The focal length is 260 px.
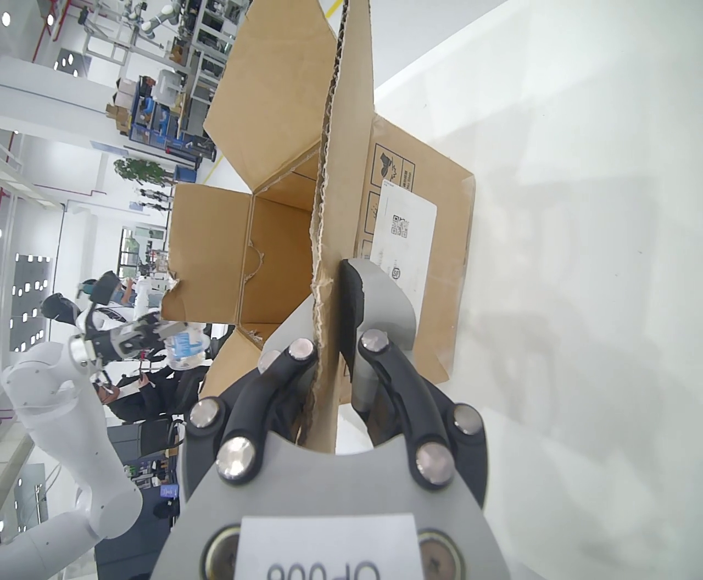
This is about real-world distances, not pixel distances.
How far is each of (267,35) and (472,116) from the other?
0.236 m

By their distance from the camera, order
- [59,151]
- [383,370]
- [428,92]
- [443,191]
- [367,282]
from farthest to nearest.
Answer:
[59,151] → [428,92] → [443,191] → [367,282] → [383,370]

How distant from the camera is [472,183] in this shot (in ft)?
0.903

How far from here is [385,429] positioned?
0.256ft

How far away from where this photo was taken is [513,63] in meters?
0.260

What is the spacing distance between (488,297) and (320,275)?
0.237 metres

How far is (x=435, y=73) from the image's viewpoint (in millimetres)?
345

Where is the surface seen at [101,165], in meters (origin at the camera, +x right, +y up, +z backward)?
(-4.575, 2.144, -4.748)

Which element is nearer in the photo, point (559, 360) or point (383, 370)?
point (383, 370)

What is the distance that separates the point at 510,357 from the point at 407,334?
8.56 inches

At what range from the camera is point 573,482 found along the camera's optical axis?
0.632 ft

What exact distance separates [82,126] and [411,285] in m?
6.485

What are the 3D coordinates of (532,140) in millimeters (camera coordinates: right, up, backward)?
(189, 134, -243)

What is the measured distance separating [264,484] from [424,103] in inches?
17.27

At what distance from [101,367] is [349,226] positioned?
550 mm

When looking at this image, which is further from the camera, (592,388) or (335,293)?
(592,388)

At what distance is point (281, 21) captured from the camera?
0.179m

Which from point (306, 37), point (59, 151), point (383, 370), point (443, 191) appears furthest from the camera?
point (59, 151)

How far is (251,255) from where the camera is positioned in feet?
1.439

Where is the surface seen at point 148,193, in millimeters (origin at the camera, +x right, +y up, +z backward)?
(-3873, 1683, -5146)

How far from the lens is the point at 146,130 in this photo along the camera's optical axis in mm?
4331

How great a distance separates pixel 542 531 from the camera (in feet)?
0.667
